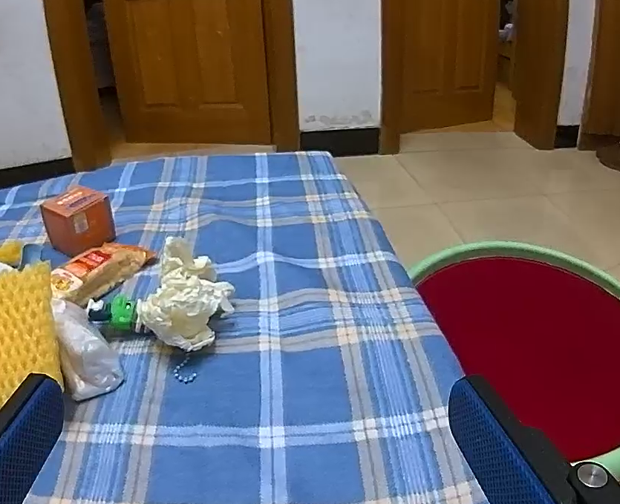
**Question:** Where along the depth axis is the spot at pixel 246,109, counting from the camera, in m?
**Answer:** 2.03

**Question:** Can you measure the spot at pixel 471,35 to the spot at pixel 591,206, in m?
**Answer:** 1.13

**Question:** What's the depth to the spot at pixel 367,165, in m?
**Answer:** 1.90

